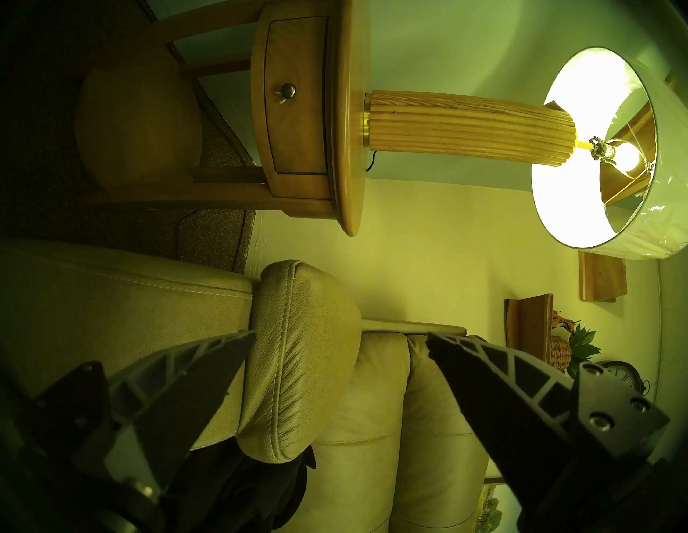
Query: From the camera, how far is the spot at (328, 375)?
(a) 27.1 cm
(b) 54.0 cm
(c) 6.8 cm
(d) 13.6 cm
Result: a
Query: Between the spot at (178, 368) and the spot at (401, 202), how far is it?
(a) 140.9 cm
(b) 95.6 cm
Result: a
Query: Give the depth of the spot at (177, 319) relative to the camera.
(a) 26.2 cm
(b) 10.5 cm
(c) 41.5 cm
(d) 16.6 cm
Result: d
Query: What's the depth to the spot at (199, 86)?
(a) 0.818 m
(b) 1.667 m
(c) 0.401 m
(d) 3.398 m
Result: a
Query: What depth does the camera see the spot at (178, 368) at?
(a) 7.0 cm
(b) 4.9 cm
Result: a
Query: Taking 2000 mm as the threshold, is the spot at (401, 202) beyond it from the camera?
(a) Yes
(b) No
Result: b
